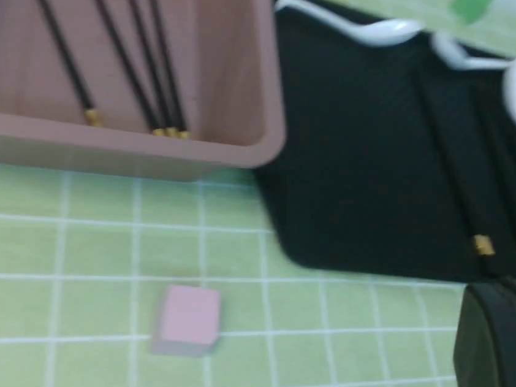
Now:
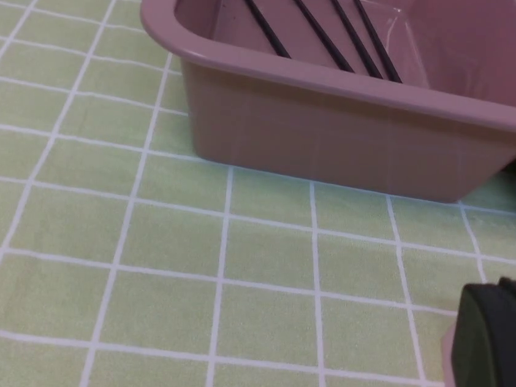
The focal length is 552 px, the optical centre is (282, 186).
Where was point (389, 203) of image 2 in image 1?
[136, 187]
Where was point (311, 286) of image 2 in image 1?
[53, 271]
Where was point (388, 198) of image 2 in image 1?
[136, 182]
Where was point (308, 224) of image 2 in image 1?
[59, 215]
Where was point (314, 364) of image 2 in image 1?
[47, 334]
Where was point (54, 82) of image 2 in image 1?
out of view
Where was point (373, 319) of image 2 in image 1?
[103, 293]
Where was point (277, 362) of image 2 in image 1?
[17, 337]
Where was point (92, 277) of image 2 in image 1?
out of view
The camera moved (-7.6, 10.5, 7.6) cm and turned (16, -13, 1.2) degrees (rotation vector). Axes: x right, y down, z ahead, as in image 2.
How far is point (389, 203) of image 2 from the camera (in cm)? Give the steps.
Same point in image 1: (136, 187)
Lens distortion: small
Without the rotation = (136, 187) rotated by (-16, 13, -1.2) degrees = (264, 345)
Disparity in y = 345 − 203 = 142 px
Pixels from centre = 345 − 186 = 159 px
Depth = (focal length × move down − pixels from centre × move ahead) / disparity = (552 × 10.5 − 159 × 7.6) / 142 = (5796 − 1208.4) / 142 = 4587.6 / 142 = 32.3 cm
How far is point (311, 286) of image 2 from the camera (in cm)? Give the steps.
Same point in image 1: (53, 271)
Lens distortion: small
Without the rotation = (53, 271) rotated by (-16, 13, -1.2) degrees = (181, 433)
Disparity in y = 433 − 286 = 147 px
Pixels from centre = 433 − 186 = 247 px
Depth = (focal length × move down − pixels from centre × move ahead) / disparity = (552 × 10.5 − 247 × 7.6) / 147 = (5796 − 1877.2) / 147 = 3918.8 / 147 = 26.7 cm
